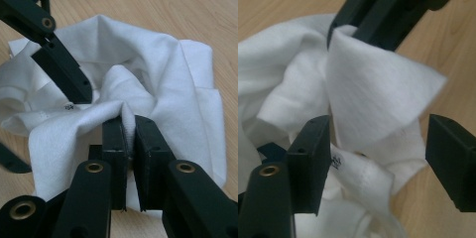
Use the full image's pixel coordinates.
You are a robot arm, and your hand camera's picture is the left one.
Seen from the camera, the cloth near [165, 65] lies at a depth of 0.109 m.
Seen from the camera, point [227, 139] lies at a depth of 0.203 m.
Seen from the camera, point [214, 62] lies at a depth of 0.249 m.
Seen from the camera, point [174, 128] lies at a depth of 0.090 m.
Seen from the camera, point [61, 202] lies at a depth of 0.062 m.
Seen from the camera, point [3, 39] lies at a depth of 0.235 m.
